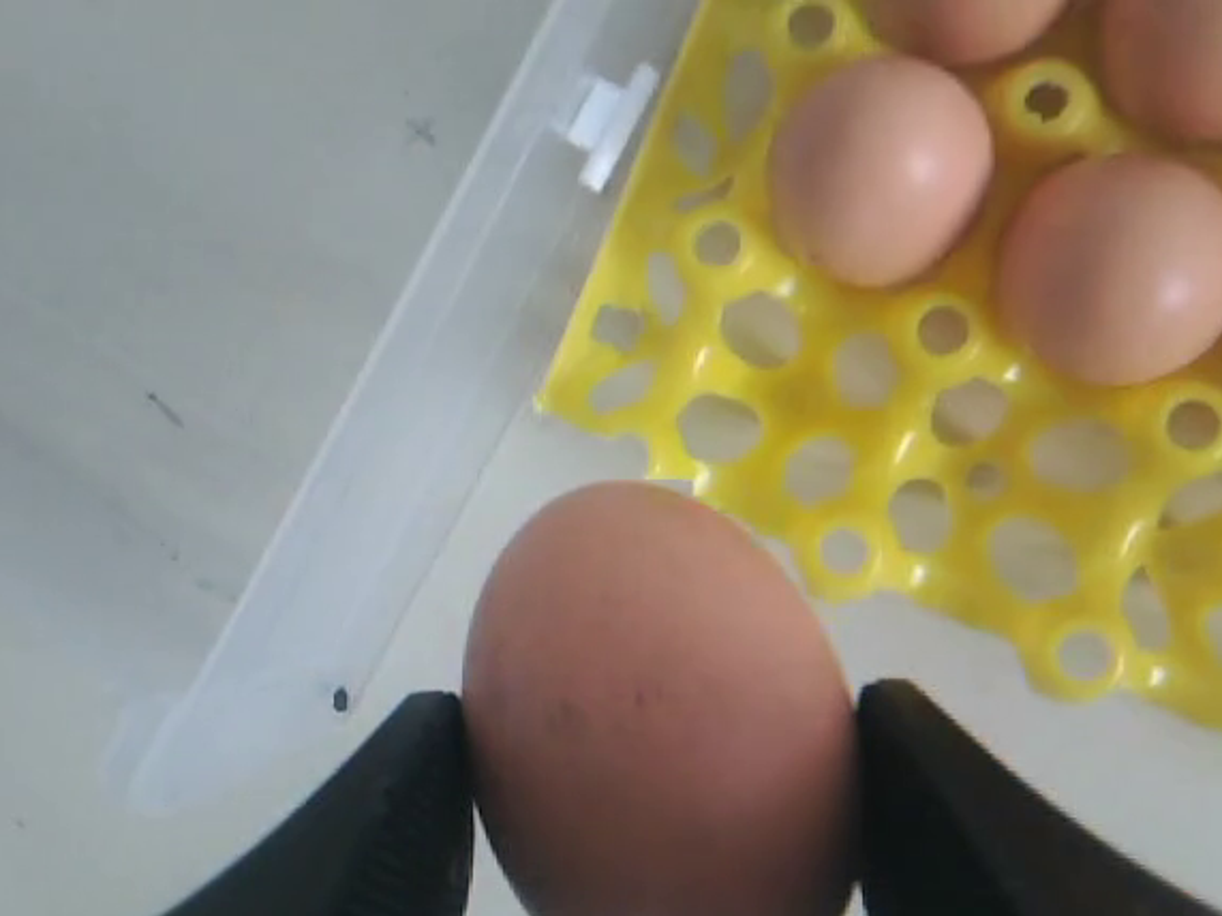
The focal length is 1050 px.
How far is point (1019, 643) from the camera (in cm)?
21.3
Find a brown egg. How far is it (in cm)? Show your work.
Position in the image: (660, 707)
Opposite edges: (471, 751), (854, 751)
Size in the image = 854 − 471 = 383 px
True size ≈ 3.9 cm
Distance from the camera = focal length × true size ÷ size in the image = 1050 × 3.9 ÷ 383 = 10.7 cm
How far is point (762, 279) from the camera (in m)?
0.21
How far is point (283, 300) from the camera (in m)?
0.28
